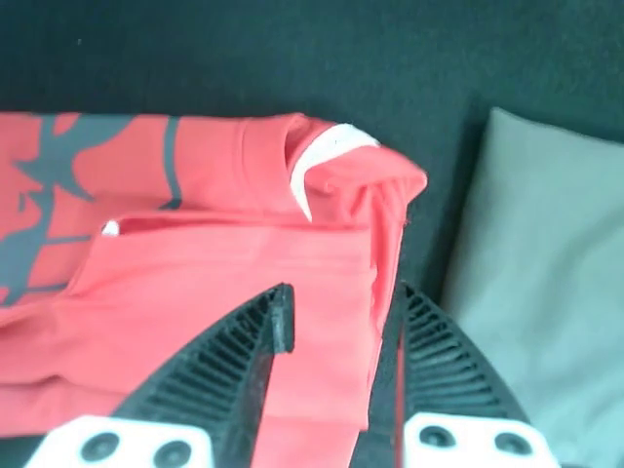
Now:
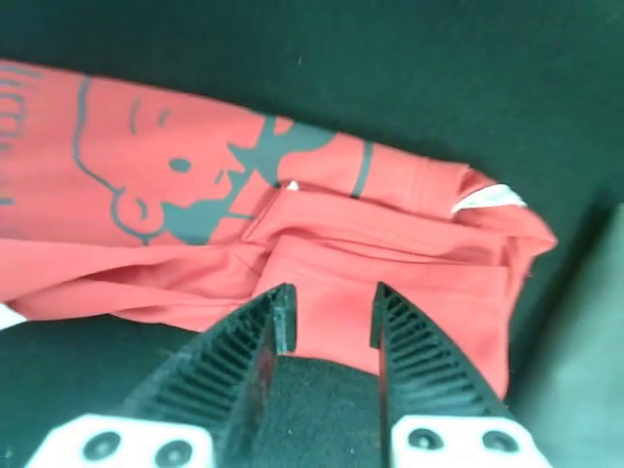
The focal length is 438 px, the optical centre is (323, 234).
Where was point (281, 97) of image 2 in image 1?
[70, 91]
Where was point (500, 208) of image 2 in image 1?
[351, 153]
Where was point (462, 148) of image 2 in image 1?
[298, 95]
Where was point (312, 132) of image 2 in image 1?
[101, 122]
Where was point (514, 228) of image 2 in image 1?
[374, 173]
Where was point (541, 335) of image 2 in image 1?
[442, 282]
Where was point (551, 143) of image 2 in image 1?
[400, 63]
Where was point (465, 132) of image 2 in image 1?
[296, 75]
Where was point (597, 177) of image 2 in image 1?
[465, 88]
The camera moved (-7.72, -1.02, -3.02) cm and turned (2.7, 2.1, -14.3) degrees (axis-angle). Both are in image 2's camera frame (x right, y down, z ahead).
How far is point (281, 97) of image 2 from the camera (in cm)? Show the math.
In image 1: (70, 91)
Lens distortion: small
With the camera's turn undone = (70, 91) rotated by (-2.7, -2.1, 14.3) degrees = (94, 51)
Parallax in x = 94 - 281 = -187 px
Pixels from centre = 94 - 323 = -229 px
Depth = (focal length × move right - pixels from centre × move ahead) / parallax = (438 × (-7.72) - (-229) × (-3.02)) / (-187) = (-3381.36 - 691.58) / (-187) = -4072.94 / (-187) = 21.8 cm
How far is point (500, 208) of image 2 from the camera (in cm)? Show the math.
In image 1: (351, 153)
Lens distortion: small
With the camera's turn undone = (351, 153) rotated by (-2.7, -2.1, 14.3) degrees = (351, 181)
Parallax in x = 351 - 500 = -149 px
Pixels from centre = 351 - 323 = 28 px
Depth = (focal length × move right - pixels from centre × move ahead) / parallax = (438 × (-7.72) - 28 × (-3.02)) / (-149) = (-3381.36 - (-84.56)) / (-149) = -3296.8 / (-149) = 22.1 cm
